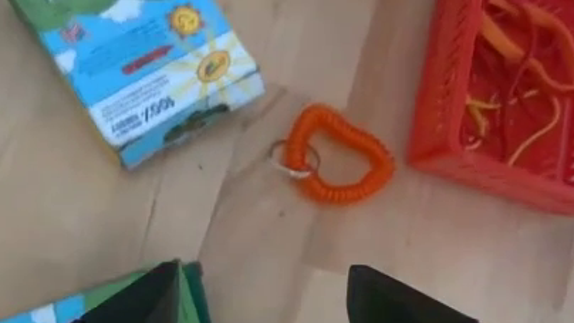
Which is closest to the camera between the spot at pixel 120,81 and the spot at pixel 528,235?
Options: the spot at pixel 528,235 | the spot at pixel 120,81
the spot at pixel 120,81
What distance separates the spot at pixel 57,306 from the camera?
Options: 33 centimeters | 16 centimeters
16 centimeters
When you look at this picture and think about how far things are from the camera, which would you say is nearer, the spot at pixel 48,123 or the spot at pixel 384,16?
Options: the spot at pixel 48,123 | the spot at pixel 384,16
the spot at pixel 48,123
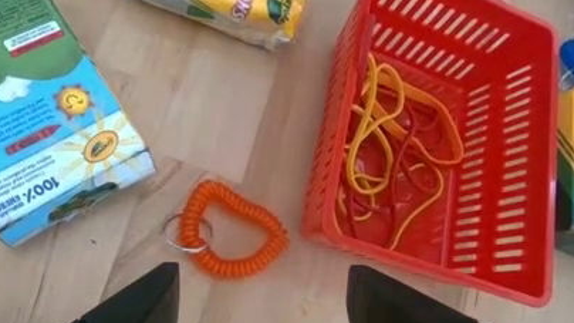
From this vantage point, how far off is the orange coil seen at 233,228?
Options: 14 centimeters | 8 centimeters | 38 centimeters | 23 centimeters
23 centimeters
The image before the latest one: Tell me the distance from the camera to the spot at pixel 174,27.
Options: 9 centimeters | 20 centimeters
20 centimeters
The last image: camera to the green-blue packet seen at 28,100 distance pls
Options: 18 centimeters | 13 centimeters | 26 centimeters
18 centimeters
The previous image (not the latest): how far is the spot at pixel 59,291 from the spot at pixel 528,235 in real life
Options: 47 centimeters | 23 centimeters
23 centimeters
